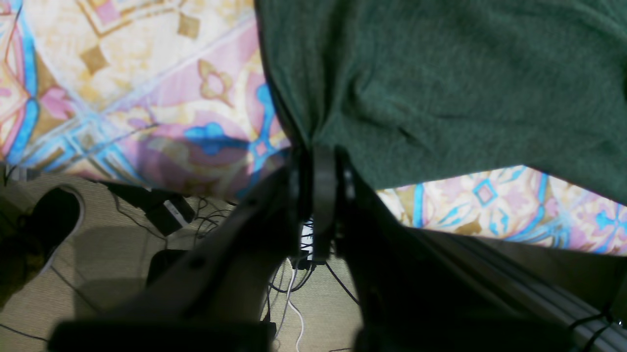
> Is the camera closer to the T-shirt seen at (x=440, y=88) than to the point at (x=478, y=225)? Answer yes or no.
Yes
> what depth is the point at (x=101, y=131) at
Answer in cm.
10.0
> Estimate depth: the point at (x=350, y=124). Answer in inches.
4.4
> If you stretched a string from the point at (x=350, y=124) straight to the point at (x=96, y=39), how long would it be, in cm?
9.8
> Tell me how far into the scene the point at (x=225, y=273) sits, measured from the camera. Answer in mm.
62
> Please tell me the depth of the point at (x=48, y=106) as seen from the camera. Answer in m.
0.095
